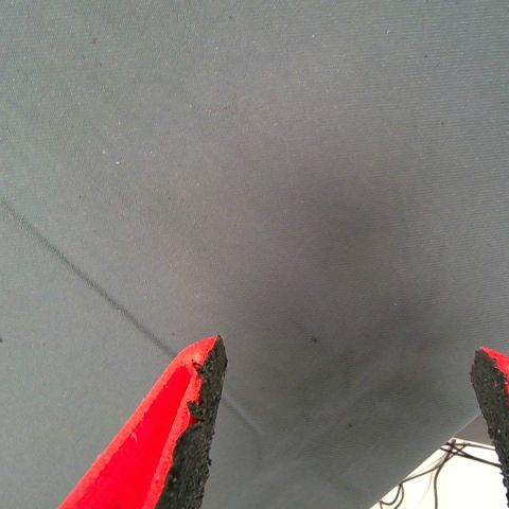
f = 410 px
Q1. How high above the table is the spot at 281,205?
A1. 0.0 cm

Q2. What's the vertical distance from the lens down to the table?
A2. 16.9 cm

